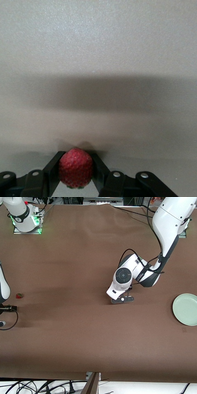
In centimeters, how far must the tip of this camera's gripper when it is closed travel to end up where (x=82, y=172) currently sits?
4.3

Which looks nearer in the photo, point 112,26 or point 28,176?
point 28,176

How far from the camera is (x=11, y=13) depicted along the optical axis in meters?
0.12

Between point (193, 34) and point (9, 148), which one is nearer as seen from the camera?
point (193, 34)

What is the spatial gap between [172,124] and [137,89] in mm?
43

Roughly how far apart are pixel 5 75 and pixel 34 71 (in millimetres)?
26

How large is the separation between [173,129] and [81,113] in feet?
0.27

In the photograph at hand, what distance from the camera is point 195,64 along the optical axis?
0.13 m

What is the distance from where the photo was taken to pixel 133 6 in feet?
0.39

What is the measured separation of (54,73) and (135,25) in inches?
2.86

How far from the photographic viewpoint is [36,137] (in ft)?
0.47

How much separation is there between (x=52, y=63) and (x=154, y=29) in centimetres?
8.3

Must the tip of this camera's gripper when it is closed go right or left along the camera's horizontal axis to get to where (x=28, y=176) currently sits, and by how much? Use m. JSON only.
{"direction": "left", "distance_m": 0.024}

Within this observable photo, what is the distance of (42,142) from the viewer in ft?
0.47

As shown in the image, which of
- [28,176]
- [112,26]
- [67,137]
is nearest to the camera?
[28,176]

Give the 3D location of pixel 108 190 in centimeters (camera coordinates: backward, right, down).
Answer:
(-9.2, 0.6, 5.3)

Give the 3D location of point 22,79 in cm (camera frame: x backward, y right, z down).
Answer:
(-13.1, -6.4, -1.6)

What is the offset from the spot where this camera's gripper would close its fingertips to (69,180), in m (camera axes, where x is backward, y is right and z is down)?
(0.042, 0.000, -0.001)

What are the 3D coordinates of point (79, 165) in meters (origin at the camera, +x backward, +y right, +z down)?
(-0.121, -0.015, 0.052)

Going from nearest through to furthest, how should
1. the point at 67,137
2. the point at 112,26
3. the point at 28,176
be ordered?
the point at 28,176 → the point at 112,26 → the point at 67,137

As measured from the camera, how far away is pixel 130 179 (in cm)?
11.0

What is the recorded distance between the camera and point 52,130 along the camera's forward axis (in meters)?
0.14

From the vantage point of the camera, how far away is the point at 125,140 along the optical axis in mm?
144

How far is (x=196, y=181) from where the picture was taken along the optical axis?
0.503 ft

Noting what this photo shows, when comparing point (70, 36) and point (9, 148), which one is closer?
point (70, 36)

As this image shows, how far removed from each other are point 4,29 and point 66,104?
7.7 cm
